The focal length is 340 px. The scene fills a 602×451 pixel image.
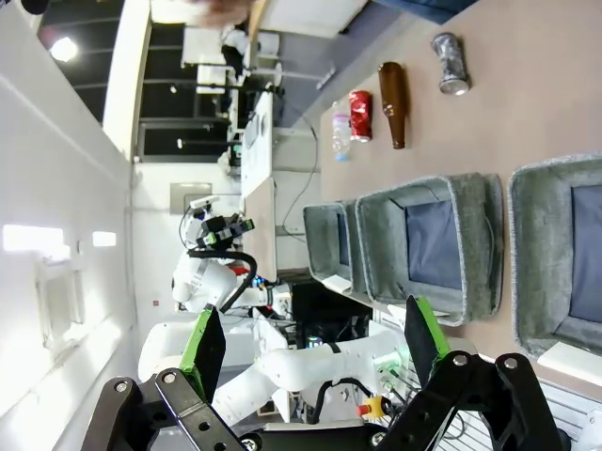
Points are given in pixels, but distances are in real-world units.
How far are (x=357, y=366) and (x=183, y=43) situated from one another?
19.769 feet

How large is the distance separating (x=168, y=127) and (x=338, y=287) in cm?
547.5

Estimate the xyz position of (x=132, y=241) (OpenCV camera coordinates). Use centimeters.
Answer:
(-278.9, 16.2, 519.3)

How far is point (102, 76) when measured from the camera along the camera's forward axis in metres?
4.842

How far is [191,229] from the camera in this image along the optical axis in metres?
0.890

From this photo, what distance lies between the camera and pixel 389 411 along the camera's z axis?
3.146ft

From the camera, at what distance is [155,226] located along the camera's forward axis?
17.459ft

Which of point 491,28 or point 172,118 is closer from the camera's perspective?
point 491,28

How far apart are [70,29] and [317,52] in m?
4.935

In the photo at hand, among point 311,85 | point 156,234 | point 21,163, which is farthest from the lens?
point 156,234

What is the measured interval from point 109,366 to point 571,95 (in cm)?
447.5

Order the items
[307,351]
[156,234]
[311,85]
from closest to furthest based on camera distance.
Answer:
[307,351], [311,85], [156,234]

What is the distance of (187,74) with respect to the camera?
549.3cm

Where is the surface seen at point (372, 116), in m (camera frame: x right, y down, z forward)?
(0.182, -0.294, 0.820)

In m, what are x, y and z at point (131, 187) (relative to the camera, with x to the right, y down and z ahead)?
(-2.834, -0.747, 5.210)

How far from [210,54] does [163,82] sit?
98.5 centimetres

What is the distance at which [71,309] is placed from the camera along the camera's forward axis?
2647mm

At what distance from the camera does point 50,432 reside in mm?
1696

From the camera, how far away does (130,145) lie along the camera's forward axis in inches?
199.37

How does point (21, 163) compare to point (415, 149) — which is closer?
point (415, 149)

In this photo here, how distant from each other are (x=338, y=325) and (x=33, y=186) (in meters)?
2.554

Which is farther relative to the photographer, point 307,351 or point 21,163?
point 21,163

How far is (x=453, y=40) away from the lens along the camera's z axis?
0.482m
